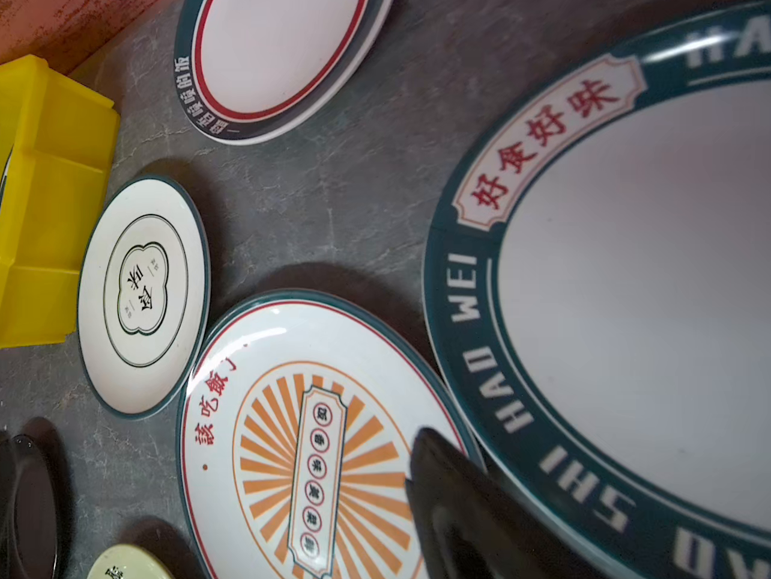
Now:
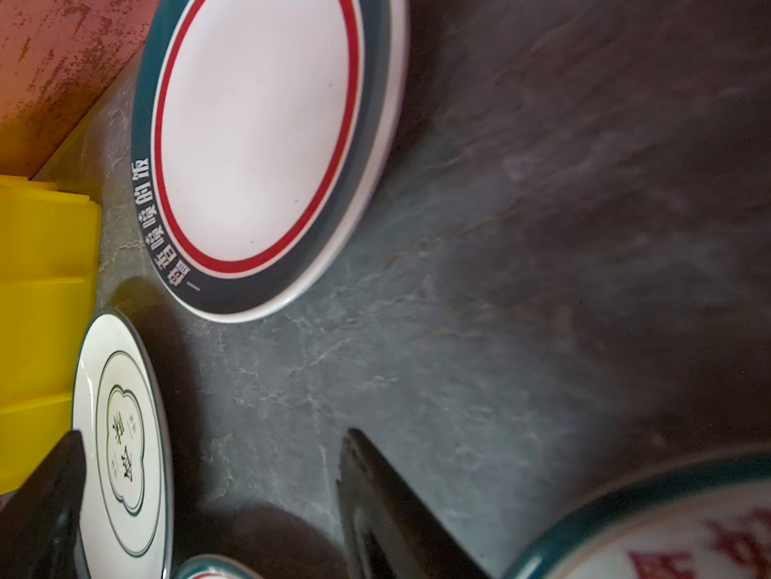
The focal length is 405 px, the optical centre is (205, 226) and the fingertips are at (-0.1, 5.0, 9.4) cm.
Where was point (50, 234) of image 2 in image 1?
[80, 125]
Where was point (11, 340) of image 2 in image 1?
[40, 205]
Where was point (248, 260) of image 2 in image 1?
[279, 105]
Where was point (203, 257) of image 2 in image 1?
[238, 114]
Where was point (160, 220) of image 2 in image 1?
[199, 98]
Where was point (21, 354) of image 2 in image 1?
[45, 221]
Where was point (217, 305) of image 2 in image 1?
[258, 132]
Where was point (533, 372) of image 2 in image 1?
[460, 111]
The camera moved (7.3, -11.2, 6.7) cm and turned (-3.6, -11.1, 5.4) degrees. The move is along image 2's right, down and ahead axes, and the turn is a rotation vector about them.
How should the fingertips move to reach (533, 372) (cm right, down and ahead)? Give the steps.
Same point in image 1: (460, 111)
Lens distortion: small
Corrected for the turn = (460, 111) rotated by (3.6, 11.1, -5.4) degrees = (579, 29)
Shift in y = 29 − 372 = -343 px
Pixels from centre = 29 − 226 = -197 px
Depth = (focal length × move down − pixels from centre × move ahead) / shift = (405 × (-11.2) − (-197) × 6.7) / (-343) = (-4536 − (-1319.9)) / (-343) = -3216.1 / (-343) = 9.4 cm
Right of the camera ≈ 7.6 cm
Down from the camera ≈ 3.2 cm
From the fingertips = (right, down, depth) − fingertips = (7.6, 3.2, 9.4) − (-0.1, 5.0, 9.4) = (7.7, -1.8, 0.0) cm
Between the fingers? no
